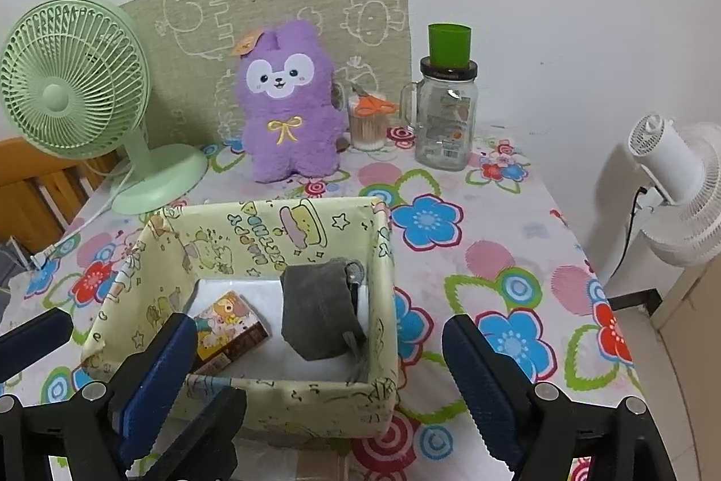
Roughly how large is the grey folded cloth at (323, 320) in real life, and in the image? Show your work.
Physical size ≈ 7.4 cm
Edges: (322, 262), (324, 359)
Size in pixels = sqrt((324 - 322)^2 + (359 - 262)^2) = 97 px
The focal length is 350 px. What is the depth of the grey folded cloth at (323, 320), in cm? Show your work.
Depth = focal length * physical size / size in pixels = 350 * 7.4 / 97 = 26.7 cm
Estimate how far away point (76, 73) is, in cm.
28.5
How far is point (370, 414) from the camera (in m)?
0.172
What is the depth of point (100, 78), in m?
0.305
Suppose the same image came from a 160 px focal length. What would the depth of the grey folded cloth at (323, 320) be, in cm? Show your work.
Depth = focal length * physical size / size in pixels = 160 * 7.4 / 97 = 12.2 cm
